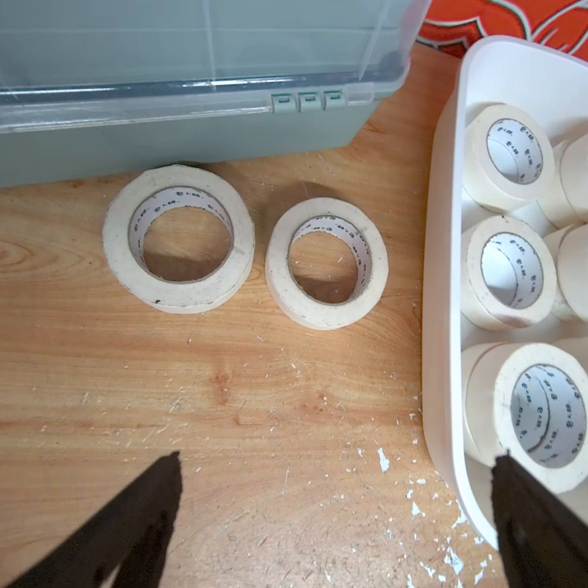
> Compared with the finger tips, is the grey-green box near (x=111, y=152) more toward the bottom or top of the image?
top
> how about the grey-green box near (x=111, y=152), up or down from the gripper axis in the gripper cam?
up
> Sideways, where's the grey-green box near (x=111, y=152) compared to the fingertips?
6.7 inches left
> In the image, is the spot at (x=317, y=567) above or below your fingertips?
below
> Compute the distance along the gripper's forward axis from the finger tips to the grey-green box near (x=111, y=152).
around 8.2 inches
